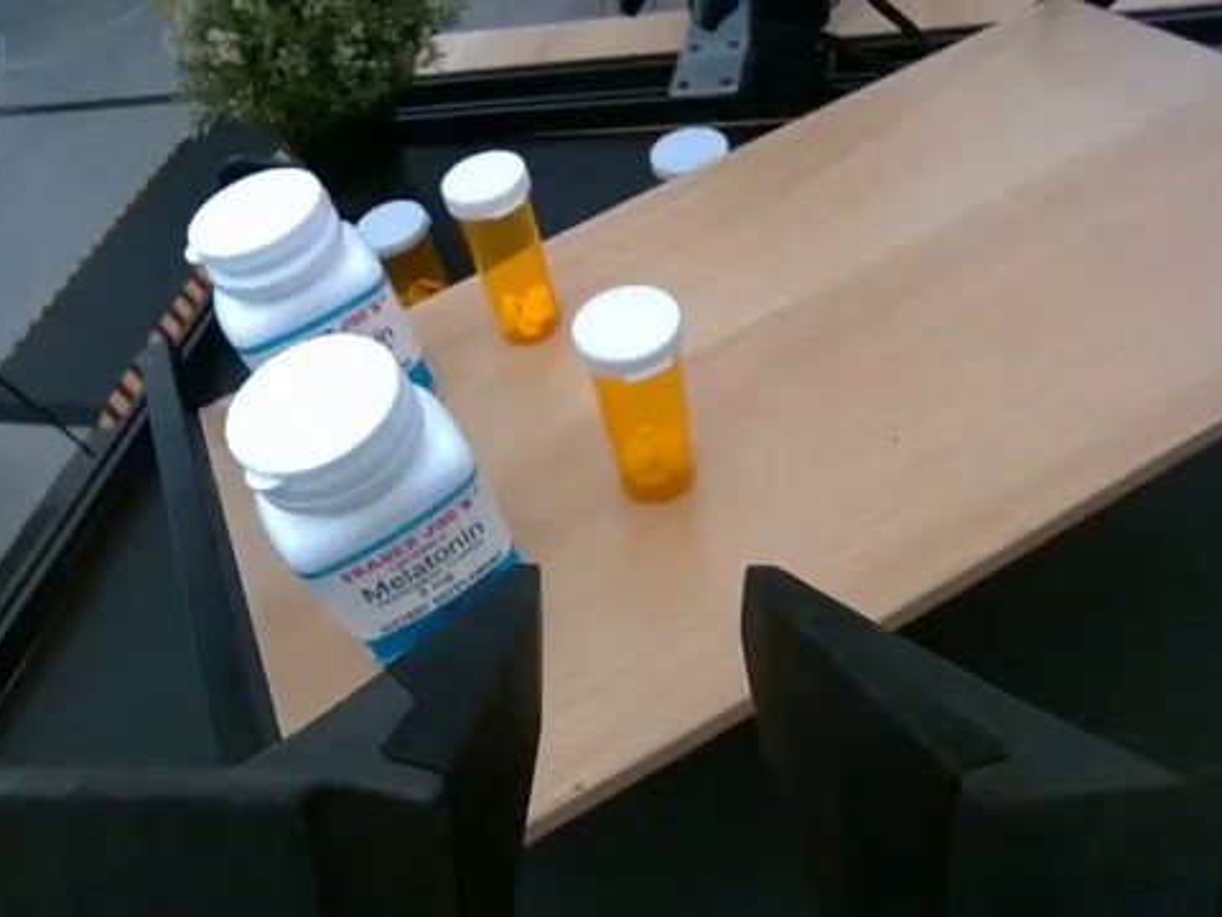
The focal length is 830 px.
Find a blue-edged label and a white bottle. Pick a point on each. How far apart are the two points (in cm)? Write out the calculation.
Blue-edged label: at (398, 584), depth ≈ 19.3 cm
White bottle: at (383, 523), depth ≈ 17.8 cm
Gap in the image plane ≈ 1.5 cm
Depth gap = 19.3 - 17.8 = 1.5 cm
Distance = √(gap in the image plane² + depth gap²) = √(1.5² + 1.5²) = 2.1 cm
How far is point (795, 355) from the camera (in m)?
0.263
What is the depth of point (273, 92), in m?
0.504
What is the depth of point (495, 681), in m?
0.074
